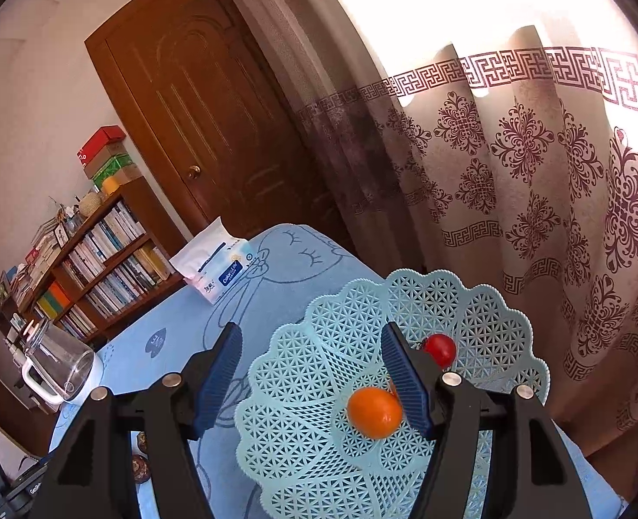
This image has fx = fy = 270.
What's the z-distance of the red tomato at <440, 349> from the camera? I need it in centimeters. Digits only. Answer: 18.1
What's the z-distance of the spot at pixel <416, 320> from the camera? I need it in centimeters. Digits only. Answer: 22.3
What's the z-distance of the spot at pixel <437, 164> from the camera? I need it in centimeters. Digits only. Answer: 53.6
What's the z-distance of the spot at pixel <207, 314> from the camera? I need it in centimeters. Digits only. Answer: 41.4
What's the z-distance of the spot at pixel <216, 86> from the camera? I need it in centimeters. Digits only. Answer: 102.6
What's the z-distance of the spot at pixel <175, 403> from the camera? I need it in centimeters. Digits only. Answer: 6.4
